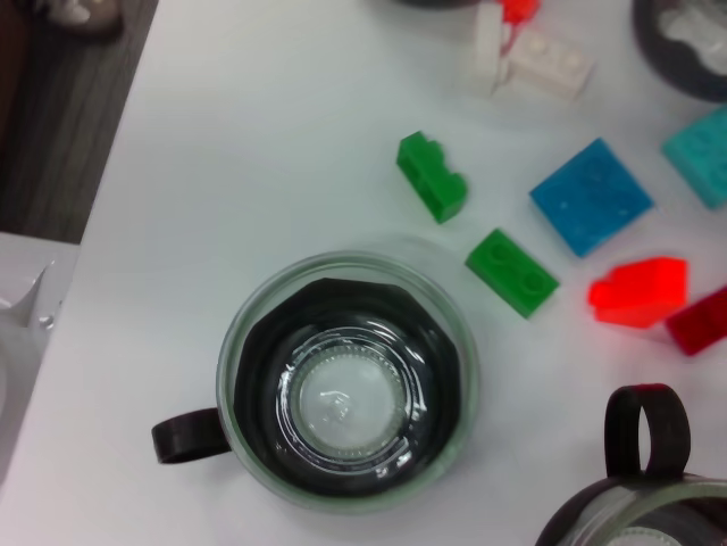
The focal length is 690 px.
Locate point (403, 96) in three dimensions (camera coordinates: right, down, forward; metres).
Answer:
(0.013, -0.072, 0.275)

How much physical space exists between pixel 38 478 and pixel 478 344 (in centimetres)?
15.3

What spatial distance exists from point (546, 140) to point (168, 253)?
0.150 m

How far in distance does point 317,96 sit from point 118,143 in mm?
78

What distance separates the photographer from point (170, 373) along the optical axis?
237mm

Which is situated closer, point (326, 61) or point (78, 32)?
point (326, 61)

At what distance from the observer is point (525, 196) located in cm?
26.2

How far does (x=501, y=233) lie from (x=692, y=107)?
0.101m

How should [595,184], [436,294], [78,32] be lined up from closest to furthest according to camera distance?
[436,294]
[595,184]
[78,32]

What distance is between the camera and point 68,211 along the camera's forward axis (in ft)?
3.359

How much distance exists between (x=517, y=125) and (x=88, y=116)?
959mm

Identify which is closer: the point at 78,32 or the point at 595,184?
the point at 595,184

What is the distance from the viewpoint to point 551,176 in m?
0.249

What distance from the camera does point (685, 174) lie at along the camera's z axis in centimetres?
26.4

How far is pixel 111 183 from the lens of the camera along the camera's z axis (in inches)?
10.19

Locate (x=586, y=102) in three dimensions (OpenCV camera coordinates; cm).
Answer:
(8.6, -6.9, 27.6)

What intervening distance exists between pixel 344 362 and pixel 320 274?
0.124ft

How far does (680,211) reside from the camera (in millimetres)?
263

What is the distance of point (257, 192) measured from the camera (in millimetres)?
260

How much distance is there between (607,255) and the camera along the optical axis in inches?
10.07

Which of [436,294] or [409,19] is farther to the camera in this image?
[409,19]

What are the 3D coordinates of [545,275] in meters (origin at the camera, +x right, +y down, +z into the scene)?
(0.062, -0.001, 0.242)

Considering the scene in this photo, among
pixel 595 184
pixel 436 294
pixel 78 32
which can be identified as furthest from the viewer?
pixel 78 32
